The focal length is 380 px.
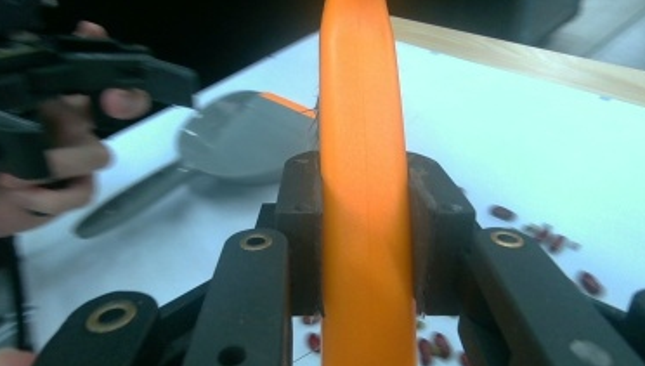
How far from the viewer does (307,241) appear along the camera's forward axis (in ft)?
0.255

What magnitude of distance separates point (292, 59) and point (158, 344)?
1.706ft

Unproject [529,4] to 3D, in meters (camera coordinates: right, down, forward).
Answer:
(0.766, -0.661, 1.373)

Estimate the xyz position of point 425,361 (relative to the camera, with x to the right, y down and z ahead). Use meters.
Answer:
(0.059, 0.102, 0.211)

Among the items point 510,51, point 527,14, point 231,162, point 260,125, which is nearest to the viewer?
point 231,162

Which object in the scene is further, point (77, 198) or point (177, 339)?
point (77, 198)

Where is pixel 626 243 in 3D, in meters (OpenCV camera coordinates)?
(0.198, 0.040, 0.239)

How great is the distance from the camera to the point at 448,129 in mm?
360

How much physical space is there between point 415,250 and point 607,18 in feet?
7.706

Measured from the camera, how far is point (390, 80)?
0.095 meters

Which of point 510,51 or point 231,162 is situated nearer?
point 231,162

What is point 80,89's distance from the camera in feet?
0.731

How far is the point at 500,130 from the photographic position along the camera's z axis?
34.4 centimetres

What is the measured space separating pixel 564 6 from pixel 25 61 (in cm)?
198.6

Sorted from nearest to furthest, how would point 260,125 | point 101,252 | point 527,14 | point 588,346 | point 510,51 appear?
point 588,346 < point 101,252 < point 260,125 < point 510,51 < point 527,14

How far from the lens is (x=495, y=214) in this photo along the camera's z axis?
27.7 centimetres

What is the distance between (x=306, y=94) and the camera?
46.2 cm

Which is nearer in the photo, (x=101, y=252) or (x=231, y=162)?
(x=101, y=252)

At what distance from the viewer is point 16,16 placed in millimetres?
218

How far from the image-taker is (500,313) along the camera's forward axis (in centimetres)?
6.0

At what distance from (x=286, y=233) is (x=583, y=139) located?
0.334m

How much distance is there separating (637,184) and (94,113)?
1.247 ft

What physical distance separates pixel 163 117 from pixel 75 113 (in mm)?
262
